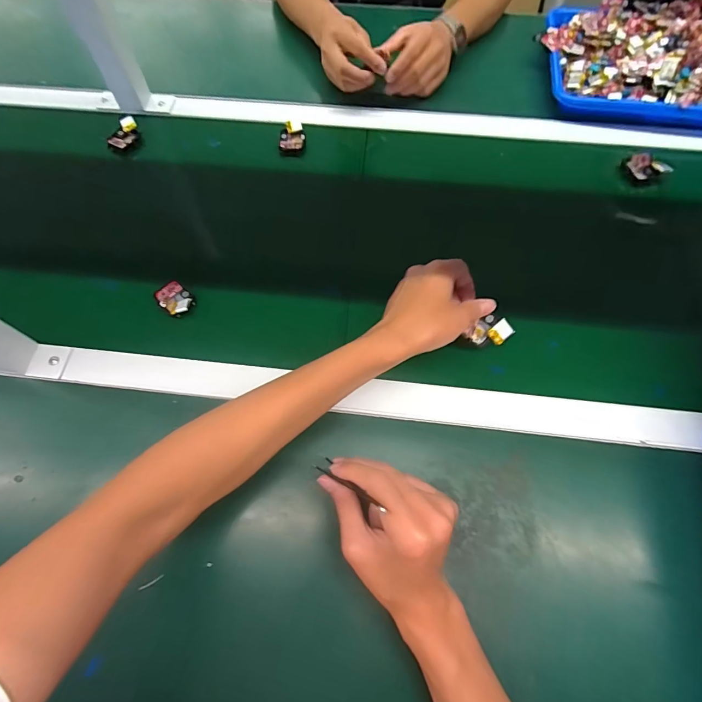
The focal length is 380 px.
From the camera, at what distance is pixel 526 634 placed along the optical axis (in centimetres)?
33.7

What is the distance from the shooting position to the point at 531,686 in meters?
0.322

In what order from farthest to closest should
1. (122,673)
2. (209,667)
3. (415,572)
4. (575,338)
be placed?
1. (575,338)
2. (209,667)
3. (122,673)
4. (415,572)

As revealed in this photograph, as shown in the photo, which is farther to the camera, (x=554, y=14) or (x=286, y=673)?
(x=554, y=14)

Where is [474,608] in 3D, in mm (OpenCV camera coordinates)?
(105, 227, 337)

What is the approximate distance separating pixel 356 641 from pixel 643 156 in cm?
70.3

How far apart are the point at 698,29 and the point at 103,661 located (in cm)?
104.5

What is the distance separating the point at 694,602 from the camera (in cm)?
35.2

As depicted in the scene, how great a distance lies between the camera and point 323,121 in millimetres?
583

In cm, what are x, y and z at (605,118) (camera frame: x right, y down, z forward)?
(36.9, -33.9, 59.9)

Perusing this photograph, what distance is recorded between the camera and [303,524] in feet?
1.341

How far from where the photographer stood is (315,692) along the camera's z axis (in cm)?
35.0

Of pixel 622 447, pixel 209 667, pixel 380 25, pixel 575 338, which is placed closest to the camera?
pixel 209 667

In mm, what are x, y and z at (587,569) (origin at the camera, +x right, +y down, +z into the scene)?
(209, 197, 354)

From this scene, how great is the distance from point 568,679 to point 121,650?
0.387 meters

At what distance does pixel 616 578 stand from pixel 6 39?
4.761 feet

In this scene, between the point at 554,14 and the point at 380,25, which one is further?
the point at 380,25

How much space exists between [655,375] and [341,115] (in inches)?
21.26

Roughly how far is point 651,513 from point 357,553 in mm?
290

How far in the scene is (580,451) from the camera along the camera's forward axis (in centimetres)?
38.8

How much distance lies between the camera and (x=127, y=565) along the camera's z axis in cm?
23.5

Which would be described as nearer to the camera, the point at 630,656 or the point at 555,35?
the point at 630,656

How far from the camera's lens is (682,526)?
0.377m
